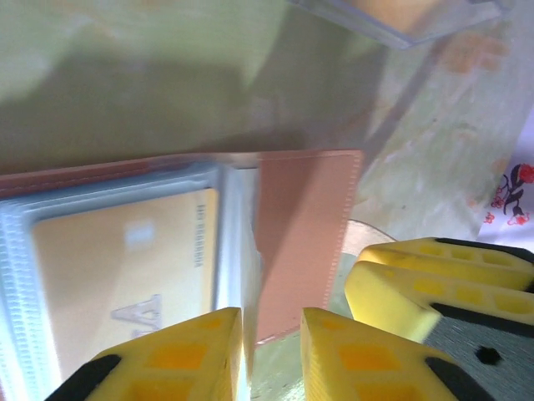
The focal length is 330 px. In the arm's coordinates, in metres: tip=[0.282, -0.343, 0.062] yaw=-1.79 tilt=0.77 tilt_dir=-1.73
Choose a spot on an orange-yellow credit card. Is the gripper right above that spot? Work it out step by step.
Orange-yellow credit card: at (126, 276)
Where the gripper would land: (204, 251)
Error right in the picture ≈ -0.028 m
Error up in the picture ≈ 0.003 m
Picture right, in the arm's axes = (cos(yaw), sin(yaw)) = (cos(-1.79), sin(-1.79)) = (-0.217, -0.976)
Picture up, in the arm's axes = (-sin(yaw), cos(yaw)) = (0.976, -0.217)
Move = error right × picture right + error up × picture up = -0.028 × (-0.217, -0.976) + 0.003 × (0.976, -0.217) = (0.009, 0.027) m
New position = tip + move = (0.282, -0.343) + (0.009, 0.027) = (0.291, -0.316) m
Distance to move = √(0.009² + 0.027²) = 0.028 m
Lined up (within 0.02 m)? 0.028 ≥ 0.02, so no
